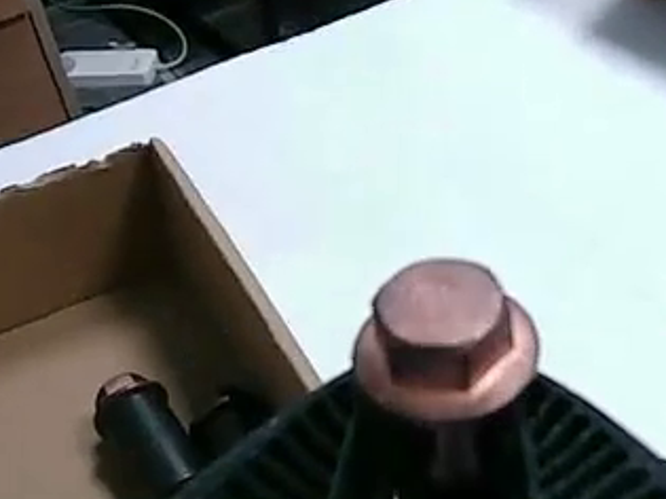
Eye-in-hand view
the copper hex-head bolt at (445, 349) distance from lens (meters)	0.109
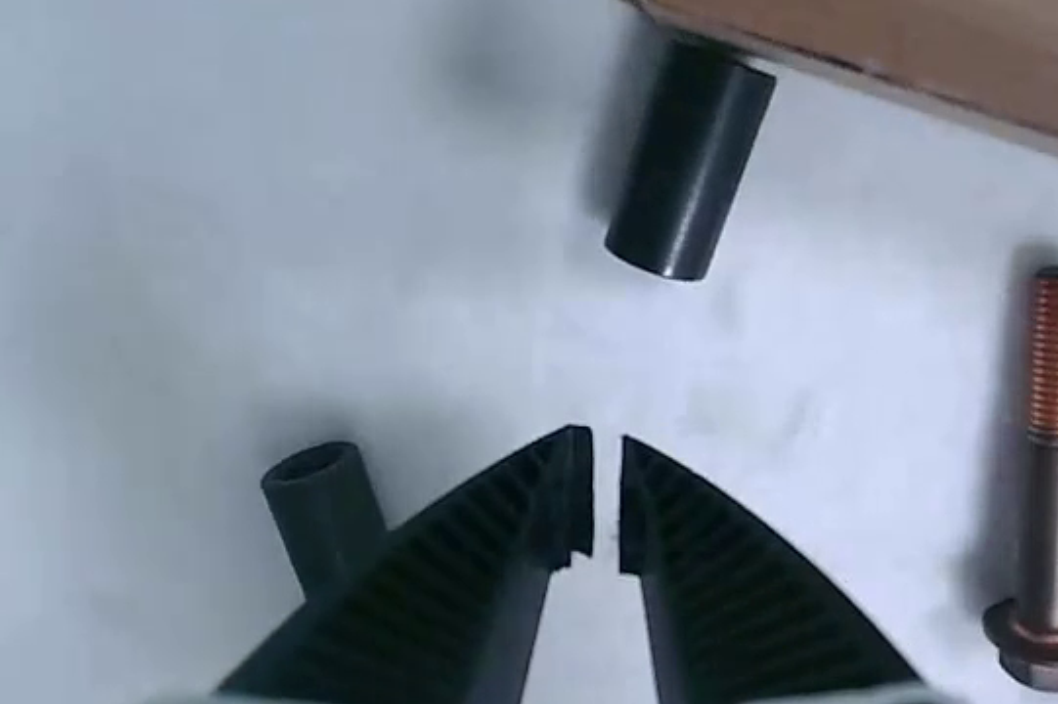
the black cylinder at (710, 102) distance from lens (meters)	0.139
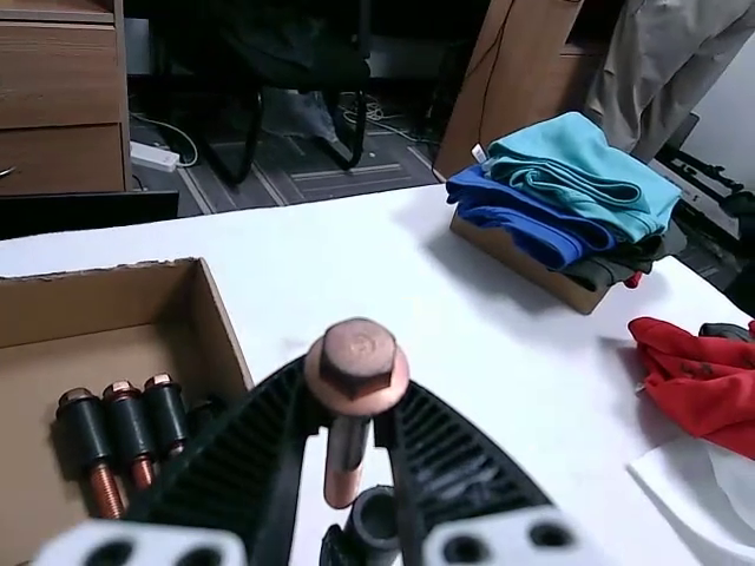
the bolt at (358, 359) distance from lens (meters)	0.110
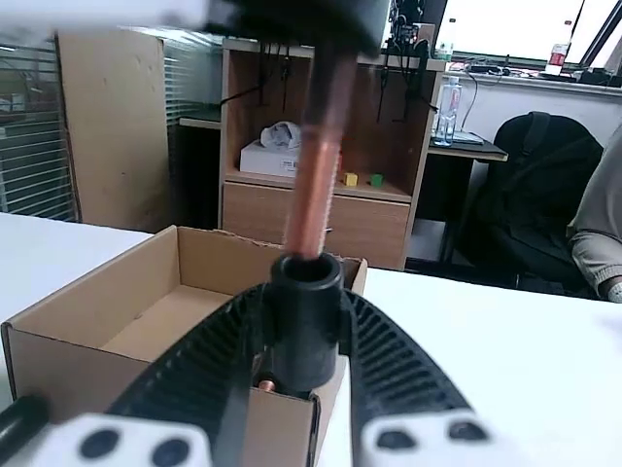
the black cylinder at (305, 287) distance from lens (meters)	0.113
